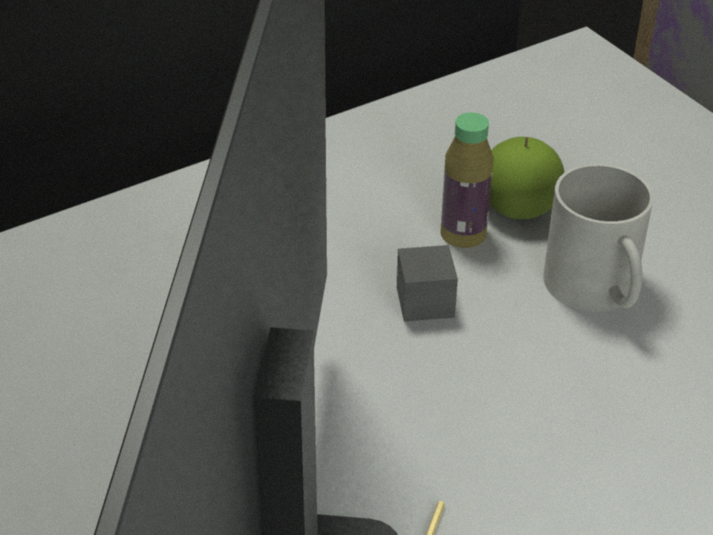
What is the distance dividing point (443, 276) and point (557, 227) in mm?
109

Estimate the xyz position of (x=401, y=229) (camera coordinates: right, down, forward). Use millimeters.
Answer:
(43, -36, 1257)

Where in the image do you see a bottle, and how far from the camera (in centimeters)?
[467,183], 118.7 centimeters

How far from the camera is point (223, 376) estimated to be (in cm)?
60.9

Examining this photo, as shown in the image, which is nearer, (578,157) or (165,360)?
(165,360)

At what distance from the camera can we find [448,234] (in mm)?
1235

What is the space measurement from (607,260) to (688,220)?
7.02 inches

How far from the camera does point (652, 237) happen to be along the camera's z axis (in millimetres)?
1251

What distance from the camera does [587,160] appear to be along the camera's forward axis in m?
1.344

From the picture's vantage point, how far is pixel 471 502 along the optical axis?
100.9cm

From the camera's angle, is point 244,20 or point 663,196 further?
point 244,20

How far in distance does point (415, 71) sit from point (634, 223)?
1.893 feet

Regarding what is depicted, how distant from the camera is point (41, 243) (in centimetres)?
123.7

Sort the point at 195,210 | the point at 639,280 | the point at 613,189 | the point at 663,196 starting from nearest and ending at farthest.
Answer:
the point at 195,210, the point at 639,280, the point at 613,189, the point at 663,196

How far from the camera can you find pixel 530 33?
3.145 meters

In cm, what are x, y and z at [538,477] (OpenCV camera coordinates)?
(14.3, 16.5, 102.8)

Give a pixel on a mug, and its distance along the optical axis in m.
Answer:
(596, 248), 1.124 m

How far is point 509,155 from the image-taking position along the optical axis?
122.9 cm

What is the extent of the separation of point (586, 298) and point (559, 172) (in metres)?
0.138
